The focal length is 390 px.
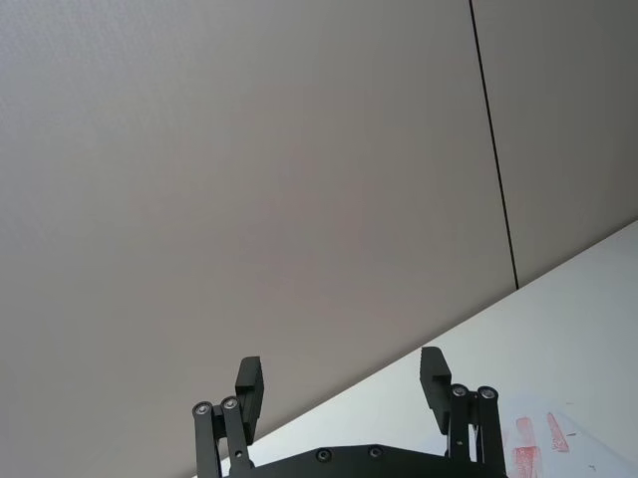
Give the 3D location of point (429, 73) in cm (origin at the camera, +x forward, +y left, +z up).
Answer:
(46.2, -13.2, 19.9)

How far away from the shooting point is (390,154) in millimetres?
457

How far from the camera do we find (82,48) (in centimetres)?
31.4

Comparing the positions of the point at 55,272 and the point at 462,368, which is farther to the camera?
the point at 462,368

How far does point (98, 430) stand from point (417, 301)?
382 millimetres

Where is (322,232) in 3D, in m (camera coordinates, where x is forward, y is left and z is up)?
(0.436, -0.005, 0.009)

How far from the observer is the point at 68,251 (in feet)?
1.09

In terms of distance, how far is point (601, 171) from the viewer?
0.64 meters

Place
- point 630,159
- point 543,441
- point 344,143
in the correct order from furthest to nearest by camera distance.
point 630,159 → point 344,143 → point 543,441

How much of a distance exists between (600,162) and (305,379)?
1.933ft

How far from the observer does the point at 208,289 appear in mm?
391

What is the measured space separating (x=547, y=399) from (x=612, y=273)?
0.23m

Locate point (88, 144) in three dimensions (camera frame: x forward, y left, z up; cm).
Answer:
(32.6, 19.3, 8.1)

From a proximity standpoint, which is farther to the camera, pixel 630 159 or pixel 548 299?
pixel 630 159

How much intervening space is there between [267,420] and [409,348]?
0.672 ft

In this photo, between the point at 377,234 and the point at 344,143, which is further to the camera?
the point at 377,234

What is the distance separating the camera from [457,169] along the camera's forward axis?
506 millimetres

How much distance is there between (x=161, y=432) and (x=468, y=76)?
0.54 meters

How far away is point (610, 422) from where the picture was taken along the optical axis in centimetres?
31.2

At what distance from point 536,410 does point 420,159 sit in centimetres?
29.1

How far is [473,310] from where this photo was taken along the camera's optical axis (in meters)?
0.56

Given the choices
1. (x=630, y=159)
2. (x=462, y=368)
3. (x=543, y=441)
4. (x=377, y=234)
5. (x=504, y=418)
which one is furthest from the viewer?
(x=630, y=159)

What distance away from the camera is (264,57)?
0.38 meters
